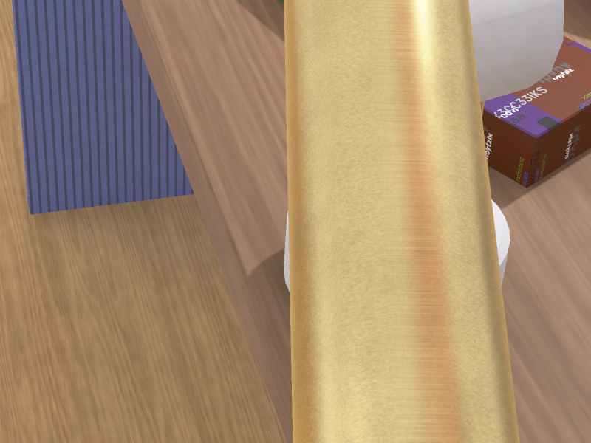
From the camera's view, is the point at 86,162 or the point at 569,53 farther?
the point at 86,162

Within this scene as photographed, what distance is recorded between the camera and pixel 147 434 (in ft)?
4.79

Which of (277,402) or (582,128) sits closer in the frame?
(277,402)

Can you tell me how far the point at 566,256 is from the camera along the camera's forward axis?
25.74 inches

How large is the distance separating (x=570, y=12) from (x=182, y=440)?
2.500ft

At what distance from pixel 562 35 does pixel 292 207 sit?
199mm

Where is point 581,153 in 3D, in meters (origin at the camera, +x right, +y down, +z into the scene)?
(0.144, -0.034, 0.719)

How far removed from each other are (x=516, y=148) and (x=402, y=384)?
371 mm

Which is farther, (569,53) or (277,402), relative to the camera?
(569,53)

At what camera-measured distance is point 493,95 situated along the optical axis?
55.9 centimetres

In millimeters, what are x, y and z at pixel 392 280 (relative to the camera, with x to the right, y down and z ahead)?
(24, 14, 349)

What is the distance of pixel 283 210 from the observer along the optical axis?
2.199 feet

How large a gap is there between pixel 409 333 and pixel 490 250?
0.137ft

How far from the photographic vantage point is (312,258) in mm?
365

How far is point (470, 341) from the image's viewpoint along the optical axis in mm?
345

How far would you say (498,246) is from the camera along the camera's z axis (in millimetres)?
601

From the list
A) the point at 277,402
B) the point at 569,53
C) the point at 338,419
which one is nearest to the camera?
the point at 338,419

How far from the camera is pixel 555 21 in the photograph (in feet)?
1.77

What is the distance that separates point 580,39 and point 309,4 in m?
0.43

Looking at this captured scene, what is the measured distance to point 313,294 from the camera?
36.0 cm

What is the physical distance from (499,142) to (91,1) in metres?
0.97

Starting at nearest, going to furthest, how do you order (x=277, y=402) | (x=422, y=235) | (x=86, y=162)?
(x=422, y=235), (x=277, y=402), (x=86, y=162)

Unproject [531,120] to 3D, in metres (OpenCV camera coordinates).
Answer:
(0.113, -0.048, 0.686)
